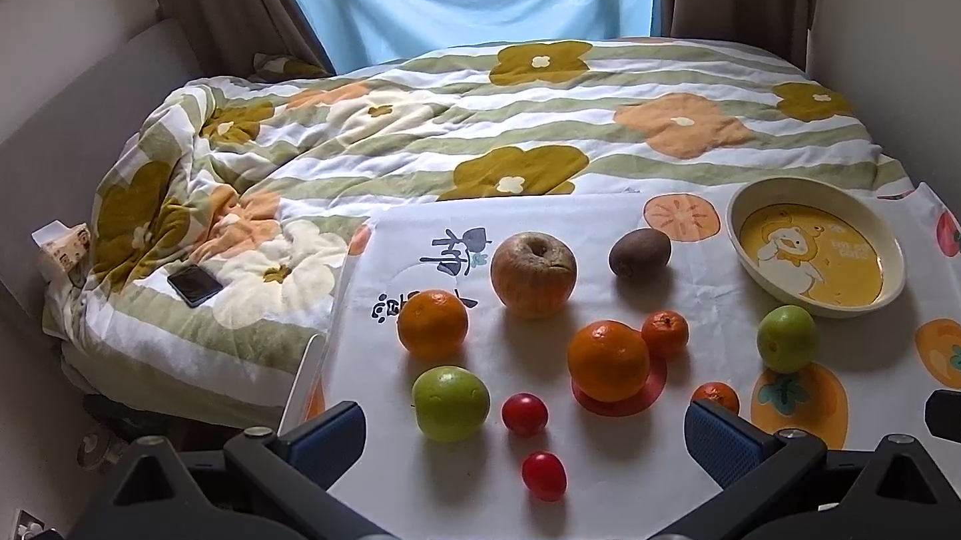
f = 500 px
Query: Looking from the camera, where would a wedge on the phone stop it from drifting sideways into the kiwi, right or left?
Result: right
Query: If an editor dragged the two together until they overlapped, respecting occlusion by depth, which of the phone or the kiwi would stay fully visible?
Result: the kiwi
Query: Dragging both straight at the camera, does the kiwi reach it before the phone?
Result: yes
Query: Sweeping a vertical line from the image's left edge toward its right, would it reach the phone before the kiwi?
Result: yes
